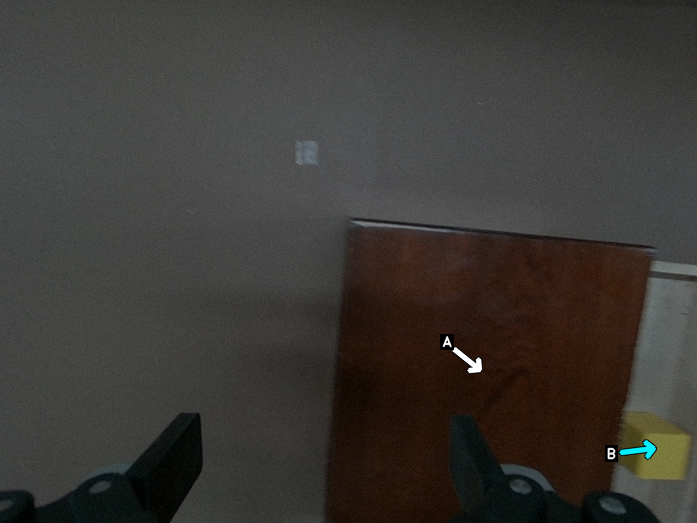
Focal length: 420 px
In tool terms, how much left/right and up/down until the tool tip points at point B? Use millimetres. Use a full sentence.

In the wrist camera view, aligning the jaws with point B takes a move of 315 millimetres right and 144 millimetres down.

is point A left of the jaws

No.

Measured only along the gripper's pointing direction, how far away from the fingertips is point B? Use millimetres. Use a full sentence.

The forward offset of point B from the gripper's fingertips along the tool axis is 247 millimetres.

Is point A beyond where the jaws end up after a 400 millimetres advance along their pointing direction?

No.

